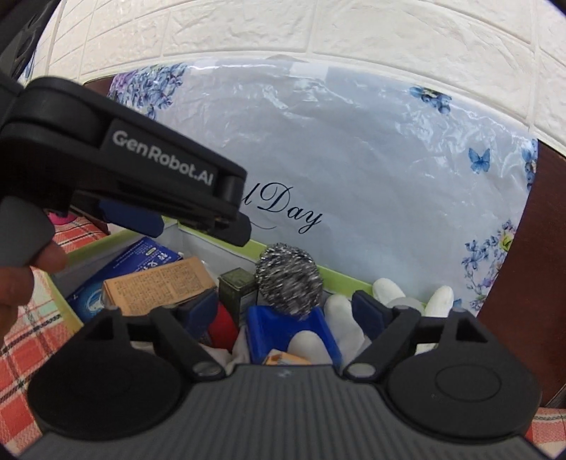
For this photo, is the spot at pixel <193, 103> or the spot at pixel <91, 159> closer to the camera?

The spot at pixel <91, 159> is the nearer one.

For this photo, is the spot at pixel <267, 164> or the spot at pixel <149, 374> closer to the camera?

The spot at pixel <149, 374> is the nearer one.

For this photo, is the spot at pixel <332, 343> or the spot at pixel <107, 254> closer to the camera?

The spot at pixel <332, 343> is the nearer one.

How far does the spot at pixel <102, 62> lie from the point of view of this shot in inches?

11.9 inches.

How far apart are the spot at pixel <193, 103> and the spot at pixel <267, 164> in real space, point to point in inches?

approx 4.0 inches

